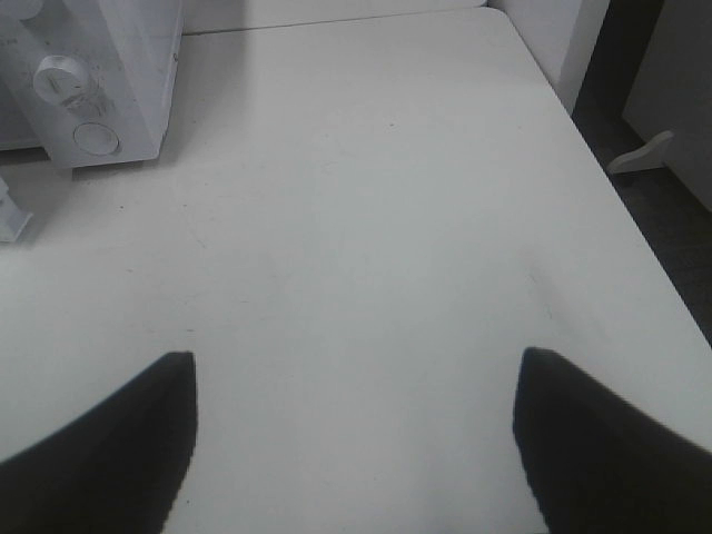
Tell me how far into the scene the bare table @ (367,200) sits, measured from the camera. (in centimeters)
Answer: 49 centimeters
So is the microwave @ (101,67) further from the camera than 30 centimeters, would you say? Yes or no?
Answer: Yes
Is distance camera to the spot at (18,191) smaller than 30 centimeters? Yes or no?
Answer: No
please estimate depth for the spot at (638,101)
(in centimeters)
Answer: 147 centimeters
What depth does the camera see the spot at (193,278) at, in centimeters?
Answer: 44 centimeters
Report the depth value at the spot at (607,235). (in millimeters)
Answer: 457 millimeters
